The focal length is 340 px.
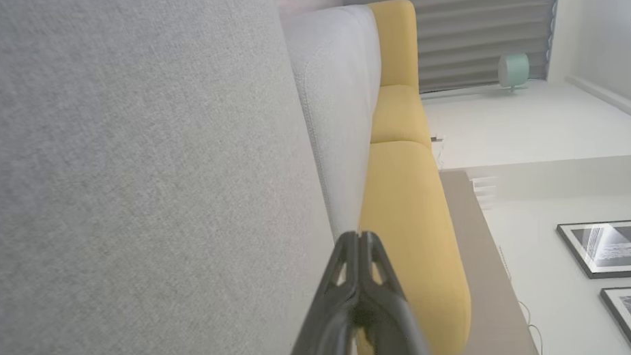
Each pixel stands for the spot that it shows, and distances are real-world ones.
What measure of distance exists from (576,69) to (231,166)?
407.7 centimetres

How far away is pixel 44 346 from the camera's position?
0.143 metres

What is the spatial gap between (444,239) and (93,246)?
98.7 cm

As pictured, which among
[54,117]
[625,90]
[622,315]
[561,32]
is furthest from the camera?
[561,32]

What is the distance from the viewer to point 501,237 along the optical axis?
1.802 meters

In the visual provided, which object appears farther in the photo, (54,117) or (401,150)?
(401,150)

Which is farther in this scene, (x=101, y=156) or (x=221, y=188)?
(x=221, y=188)

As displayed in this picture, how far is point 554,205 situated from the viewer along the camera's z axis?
6.415ft

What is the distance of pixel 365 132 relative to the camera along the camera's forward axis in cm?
121.7

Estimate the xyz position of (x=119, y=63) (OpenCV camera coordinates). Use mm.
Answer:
(-101, -58, 182)

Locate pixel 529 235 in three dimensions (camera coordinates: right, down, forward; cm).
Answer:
(123.6, 33.5, 178.7)

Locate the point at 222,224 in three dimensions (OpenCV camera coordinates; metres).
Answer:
(-0.068, 0.035, 0.252)

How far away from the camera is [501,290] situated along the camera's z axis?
116.4 centimetres

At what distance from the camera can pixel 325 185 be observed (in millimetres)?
754

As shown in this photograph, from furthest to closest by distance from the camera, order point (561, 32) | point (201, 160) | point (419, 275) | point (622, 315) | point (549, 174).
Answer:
point (561, 32) > point (549, 174) > point (622, 315) > point (419, 275) > point (201, 160)

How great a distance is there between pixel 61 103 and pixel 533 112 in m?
3.106

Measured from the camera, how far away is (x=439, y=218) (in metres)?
1.096

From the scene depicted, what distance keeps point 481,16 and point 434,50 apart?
1.759 feet

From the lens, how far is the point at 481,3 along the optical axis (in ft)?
10.124

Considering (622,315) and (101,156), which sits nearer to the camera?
(101,156)

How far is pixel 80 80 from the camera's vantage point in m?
0.162

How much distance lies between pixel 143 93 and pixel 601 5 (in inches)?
156.24

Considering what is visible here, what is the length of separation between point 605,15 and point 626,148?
1.640 metres
